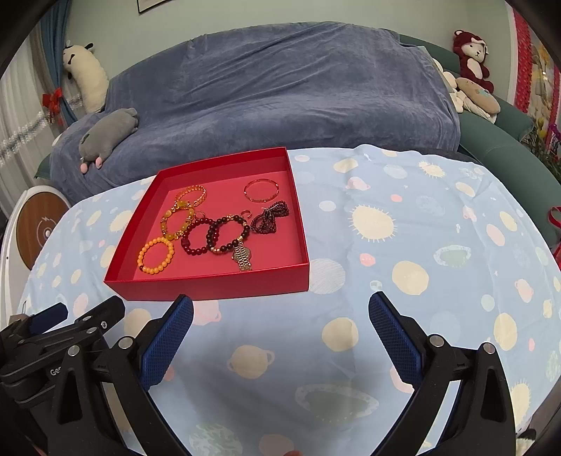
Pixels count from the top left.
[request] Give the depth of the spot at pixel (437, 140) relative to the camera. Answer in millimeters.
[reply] About 773 millimeters.
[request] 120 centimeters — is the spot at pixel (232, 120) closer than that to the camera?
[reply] Yep.
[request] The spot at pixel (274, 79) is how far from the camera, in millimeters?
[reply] Its depth is about 921 millimeters.
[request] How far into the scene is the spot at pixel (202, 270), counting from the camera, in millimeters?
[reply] Maybe 252 millimeters.
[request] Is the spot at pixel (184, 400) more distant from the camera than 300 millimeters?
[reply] Nope.
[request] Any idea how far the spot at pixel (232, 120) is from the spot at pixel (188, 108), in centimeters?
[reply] 45.5 centimeters
